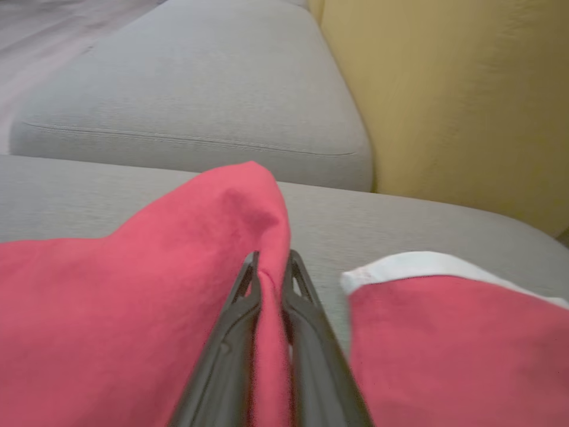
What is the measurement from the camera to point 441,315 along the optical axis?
14.8cm

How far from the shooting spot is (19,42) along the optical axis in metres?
1.546

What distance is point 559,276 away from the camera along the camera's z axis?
0.277 meters

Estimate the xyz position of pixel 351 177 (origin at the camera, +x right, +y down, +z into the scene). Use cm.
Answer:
(10.1, -5.3, 45.3)

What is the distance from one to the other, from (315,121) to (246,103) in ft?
0.351

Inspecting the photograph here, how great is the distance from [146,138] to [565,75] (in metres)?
0.476

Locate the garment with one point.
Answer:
(67, 321)

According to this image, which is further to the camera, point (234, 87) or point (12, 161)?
point (234, 87)

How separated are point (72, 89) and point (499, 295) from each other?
1.812 ft

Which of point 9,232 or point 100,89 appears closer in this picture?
point 9,232

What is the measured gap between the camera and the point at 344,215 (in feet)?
0.910

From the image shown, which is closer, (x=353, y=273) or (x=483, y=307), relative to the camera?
(x=483, y=307)

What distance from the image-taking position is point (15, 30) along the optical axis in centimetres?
169.6

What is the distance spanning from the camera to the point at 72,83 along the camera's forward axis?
0.435 m

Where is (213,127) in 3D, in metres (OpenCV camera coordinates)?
(-0.099, -0.119, 0.414)

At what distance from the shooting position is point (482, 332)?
0.458 ft

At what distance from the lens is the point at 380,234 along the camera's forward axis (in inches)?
10.29

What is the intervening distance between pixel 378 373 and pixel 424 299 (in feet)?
0.149
